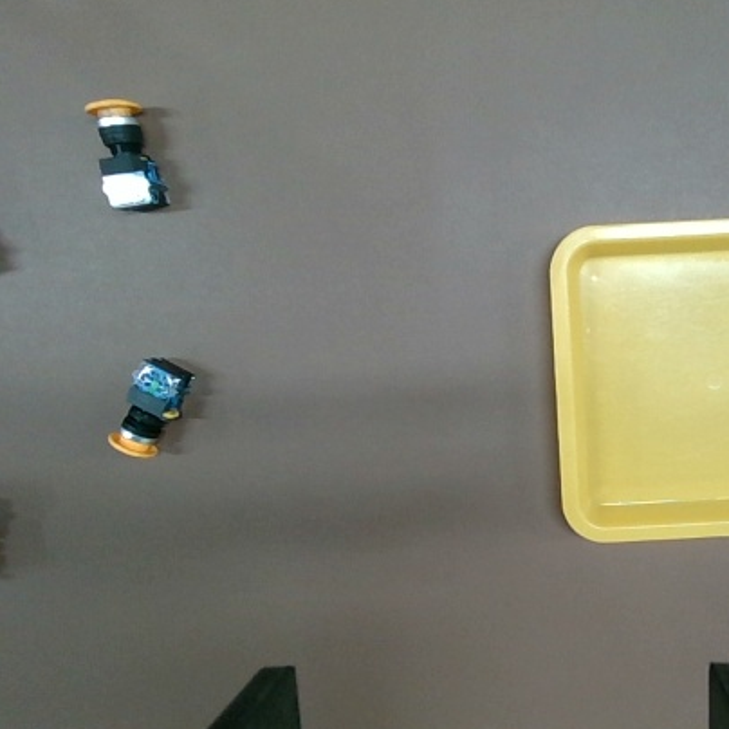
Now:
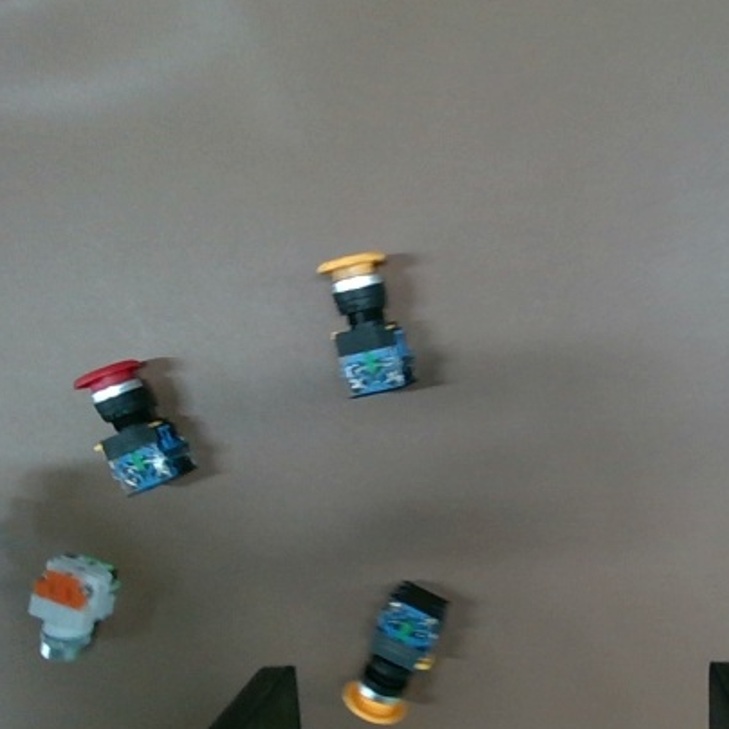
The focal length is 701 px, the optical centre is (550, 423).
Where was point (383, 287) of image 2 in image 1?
[139, 129]
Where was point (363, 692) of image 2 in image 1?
[123, 434]
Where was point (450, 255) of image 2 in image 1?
[193, 111]
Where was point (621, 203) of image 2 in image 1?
[317, 82]
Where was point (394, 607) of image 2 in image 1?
[147, 369]
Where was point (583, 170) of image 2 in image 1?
[290, 56]
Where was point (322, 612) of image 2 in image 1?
[96, 382]
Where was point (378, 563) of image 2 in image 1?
[140, 344]
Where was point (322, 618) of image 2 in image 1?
[96, 386]
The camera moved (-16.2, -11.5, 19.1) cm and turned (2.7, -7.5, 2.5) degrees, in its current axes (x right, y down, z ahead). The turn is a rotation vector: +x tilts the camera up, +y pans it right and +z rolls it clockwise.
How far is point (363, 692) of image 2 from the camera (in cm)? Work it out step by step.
Same point in image 1: (123, 434)
Lens distortion: small
With the camera's turn undone = (123, 434) rotated by (-2.7, 7.5, -2.5) degrees = (241, 481)
Parallax in y = 481 - 692 = -211 px
Pixels from centre = 481 - 423 = 58 px
Depth = (focal length * move down - pixels from centre * move ahead) / parallax = (701 * (-11.5) - 58 * 19.1) / (-211) = (-8061.5 - 1107.8) / (-211) = -9169.3 / (-211) = 43.5 cm
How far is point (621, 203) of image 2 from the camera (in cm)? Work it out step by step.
Same point in image 1: (317, 82)
Lens distortion: small
With the camera's turn undone = (317, 82) rotated by (-2.7, 7.5, -2.5) degrees = (406, 141)
Parallax in x = 406 - 621 = -215 px
Pixels from centre = 406 - 550 = -144 px
Depth = (focal length * move right - pixels from centre * move ahead) / parallax = (701 * (-16.2) - (-144) * 19.1) / (-215) = (-11356.2 - (-2750.4)) / (-215) = -8605.8 / (-215) = 40.0 cm
